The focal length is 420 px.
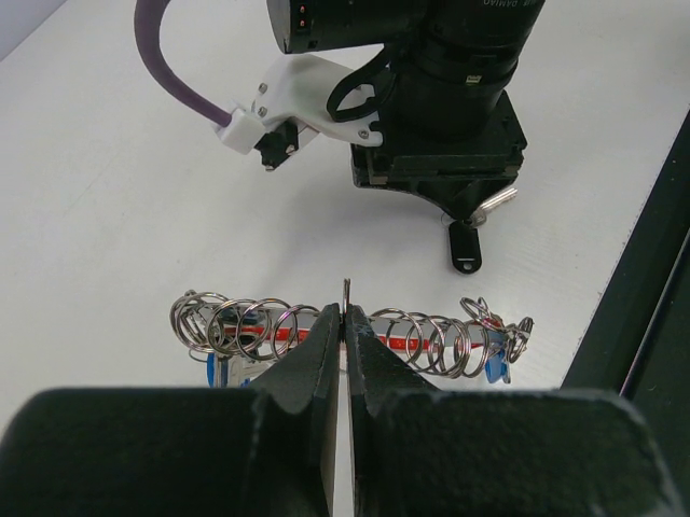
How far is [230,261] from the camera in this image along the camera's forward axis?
34.8cm

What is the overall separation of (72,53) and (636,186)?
0.602 m

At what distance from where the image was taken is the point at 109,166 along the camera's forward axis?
0.414m

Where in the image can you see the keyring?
[270,329]

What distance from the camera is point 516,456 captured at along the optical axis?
0.030 m

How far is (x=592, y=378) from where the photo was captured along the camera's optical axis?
0.270m

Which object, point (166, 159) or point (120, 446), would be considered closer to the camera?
point (120, 446)

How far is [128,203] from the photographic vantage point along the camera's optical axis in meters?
0.391

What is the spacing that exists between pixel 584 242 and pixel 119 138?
43.7 centimetres

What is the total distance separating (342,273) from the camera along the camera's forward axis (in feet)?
1.071

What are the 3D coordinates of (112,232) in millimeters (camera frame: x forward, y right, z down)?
(381, -213, -30)

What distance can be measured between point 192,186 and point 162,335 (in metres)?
0.138

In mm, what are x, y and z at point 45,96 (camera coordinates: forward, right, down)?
(473, -342, -191)

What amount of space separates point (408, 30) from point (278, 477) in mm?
175

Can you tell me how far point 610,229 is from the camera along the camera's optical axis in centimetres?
30.5

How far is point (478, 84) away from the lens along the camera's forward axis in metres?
0.191

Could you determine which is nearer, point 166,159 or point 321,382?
point 321,382

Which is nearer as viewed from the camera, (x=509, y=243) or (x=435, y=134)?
(x=435, y=134)
